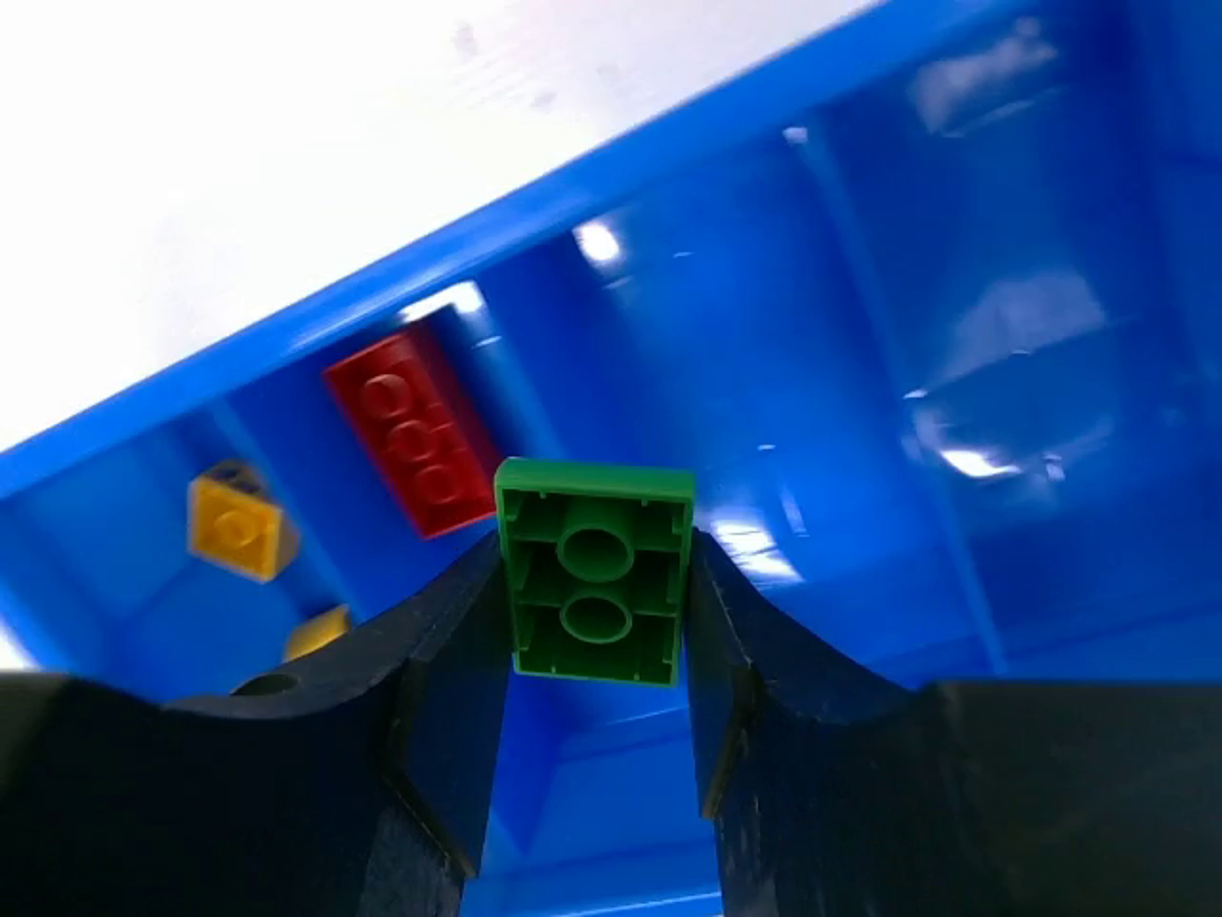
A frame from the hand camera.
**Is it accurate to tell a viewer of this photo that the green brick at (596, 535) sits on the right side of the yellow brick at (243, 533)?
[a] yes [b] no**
a

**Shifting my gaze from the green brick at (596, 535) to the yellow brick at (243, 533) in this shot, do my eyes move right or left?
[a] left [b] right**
a

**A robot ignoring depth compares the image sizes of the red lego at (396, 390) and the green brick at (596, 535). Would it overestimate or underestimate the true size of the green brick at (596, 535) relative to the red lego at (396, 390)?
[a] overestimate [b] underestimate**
a

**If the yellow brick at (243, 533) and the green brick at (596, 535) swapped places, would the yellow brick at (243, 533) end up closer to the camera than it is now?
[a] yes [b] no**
a

